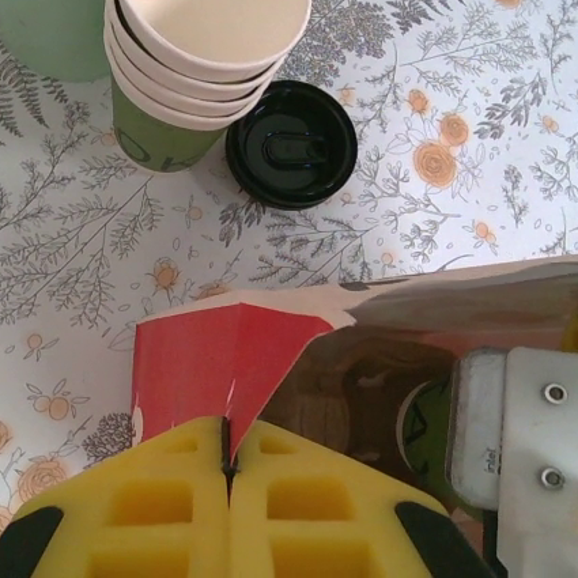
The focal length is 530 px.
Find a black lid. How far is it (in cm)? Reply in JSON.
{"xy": [293, 148], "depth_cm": 37.9}
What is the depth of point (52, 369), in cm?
31.8
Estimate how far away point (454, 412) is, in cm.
14.6
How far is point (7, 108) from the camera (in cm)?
35.0
